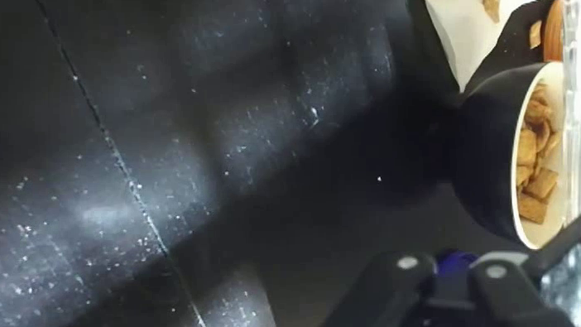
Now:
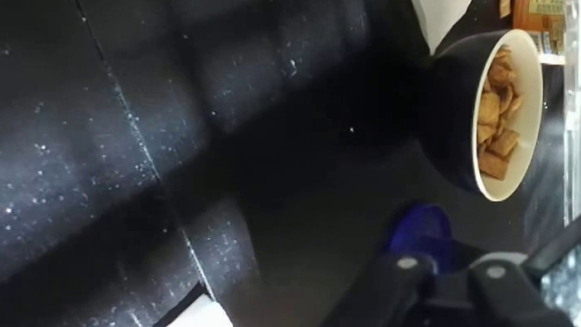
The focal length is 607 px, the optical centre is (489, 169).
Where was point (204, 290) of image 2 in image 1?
out of view
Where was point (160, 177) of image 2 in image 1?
[167, 250]
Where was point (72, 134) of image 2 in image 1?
[63, 210]
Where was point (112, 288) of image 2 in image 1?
out of view
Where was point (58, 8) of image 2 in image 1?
[45, 68]
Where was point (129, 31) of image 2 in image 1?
[129, 89]
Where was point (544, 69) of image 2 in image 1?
hidden
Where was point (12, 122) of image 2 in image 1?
out of view
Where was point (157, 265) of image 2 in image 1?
out of view
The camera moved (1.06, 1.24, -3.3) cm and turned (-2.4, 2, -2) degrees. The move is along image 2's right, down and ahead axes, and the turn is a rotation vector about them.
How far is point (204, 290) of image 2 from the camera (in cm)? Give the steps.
In image 1: out of view, so can't triangulate
Estimated depth ≈ 27.7 cm
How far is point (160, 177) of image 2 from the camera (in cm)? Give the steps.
In image 1: (167, 250)
Lens distortion: small
Corrected for the turn = (167, 250) rotated by (2.4, -2, 2) degrees = (139, 214)
Disparity in y = 214 − 177 = 37 px
Pixels from centre = 214 − 169 = 45 px
Depth = (focal length × move down − pixels from centre × move ahead) / disparity = (607 × 1.24 − 45 × (-3.3)) / 37 = (752.68 − (-148.5)) / 37 = 901.18 / 37 = 24.4 cm
